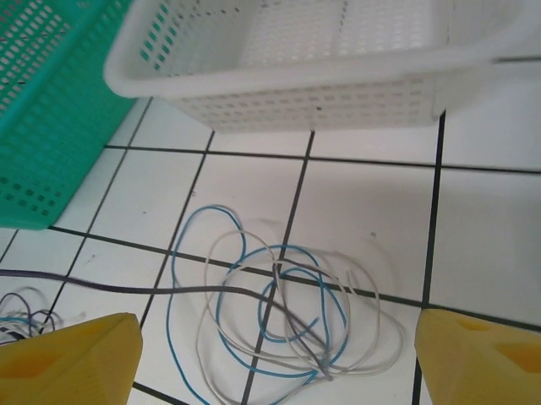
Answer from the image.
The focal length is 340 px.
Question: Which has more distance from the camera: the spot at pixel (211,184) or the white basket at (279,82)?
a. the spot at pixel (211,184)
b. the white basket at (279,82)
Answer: a. the spot at pixel (211,184)

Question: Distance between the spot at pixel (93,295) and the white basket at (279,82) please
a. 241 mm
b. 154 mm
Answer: a. 241 mm

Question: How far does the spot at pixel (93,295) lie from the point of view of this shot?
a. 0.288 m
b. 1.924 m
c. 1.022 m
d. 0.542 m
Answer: a. 0.288 m

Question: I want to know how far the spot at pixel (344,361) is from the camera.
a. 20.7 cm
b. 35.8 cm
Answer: a. 20.7 cm

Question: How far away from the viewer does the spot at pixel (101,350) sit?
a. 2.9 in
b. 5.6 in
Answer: a. 2.9 in

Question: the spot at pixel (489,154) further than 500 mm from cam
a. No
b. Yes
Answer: a. No

